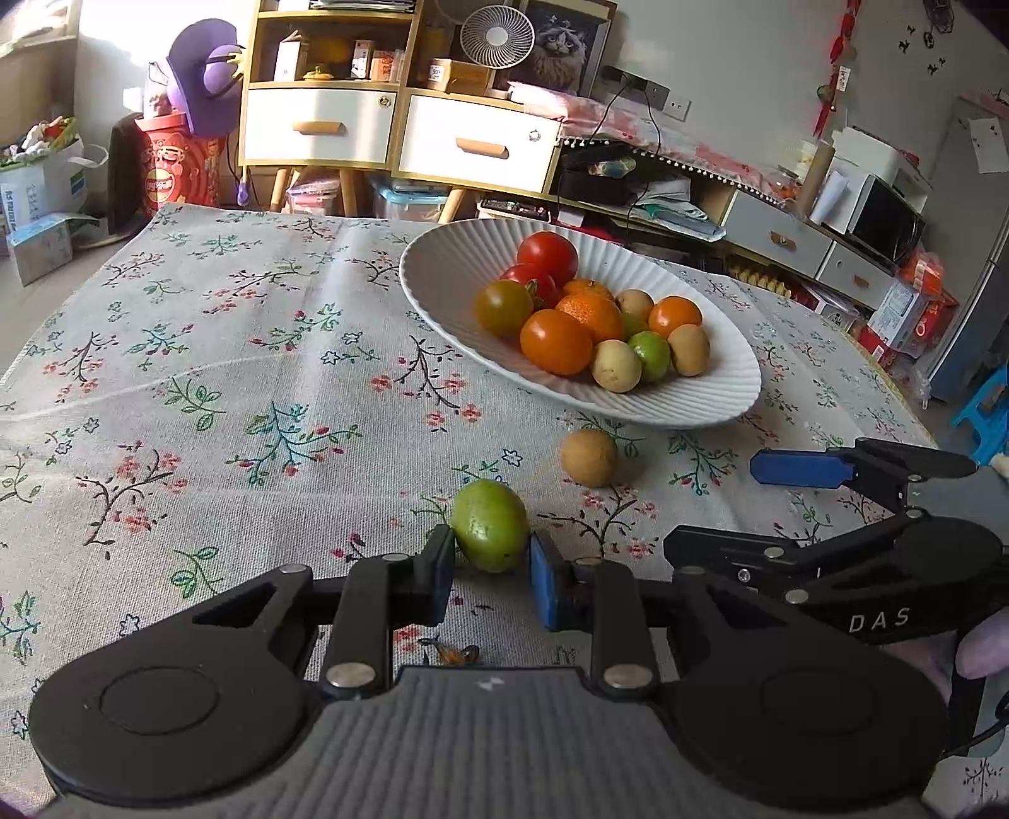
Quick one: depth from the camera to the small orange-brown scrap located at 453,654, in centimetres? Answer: about 13.7 cm
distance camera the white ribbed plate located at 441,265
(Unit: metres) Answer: about 0.252 m
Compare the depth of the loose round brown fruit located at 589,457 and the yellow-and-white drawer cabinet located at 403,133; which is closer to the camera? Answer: the loose round brown fruit
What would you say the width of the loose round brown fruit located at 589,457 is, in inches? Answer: about 1.0 in
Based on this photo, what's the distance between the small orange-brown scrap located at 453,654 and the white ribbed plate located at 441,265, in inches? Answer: about 7.9 in
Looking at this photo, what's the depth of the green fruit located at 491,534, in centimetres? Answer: about 14.3 cm
